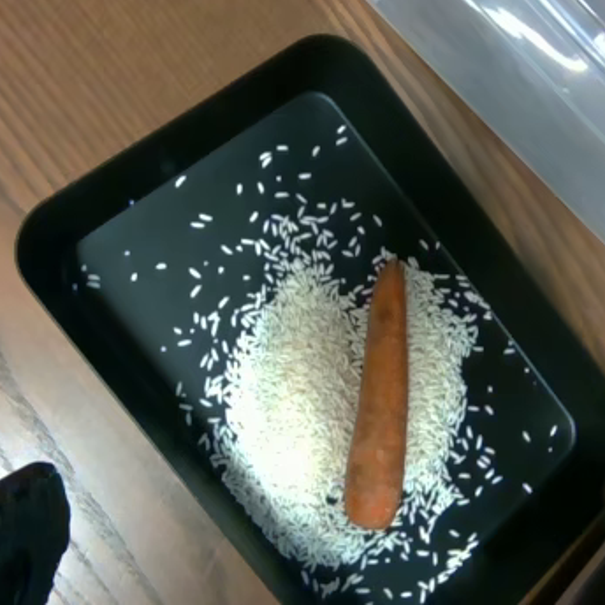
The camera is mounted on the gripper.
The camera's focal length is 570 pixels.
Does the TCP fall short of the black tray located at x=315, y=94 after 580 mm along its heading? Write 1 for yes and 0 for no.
0

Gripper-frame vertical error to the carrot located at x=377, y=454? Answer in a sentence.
The gripper's vertical error to the carrot located at x=377, y=454, expressed in its own frame, is 112 mm down.

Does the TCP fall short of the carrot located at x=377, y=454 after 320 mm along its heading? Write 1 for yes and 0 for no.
0

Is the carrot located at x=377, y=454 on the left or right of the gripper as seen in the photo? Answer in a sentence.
With the gripper as reference, the carrot located at x=377, y=454 sits to the right.

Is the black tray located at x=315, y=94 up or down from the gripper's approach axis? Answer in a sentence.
To aim directly at the black tray located at x=315, y=94, the end effector must shift, in its own frame, up.

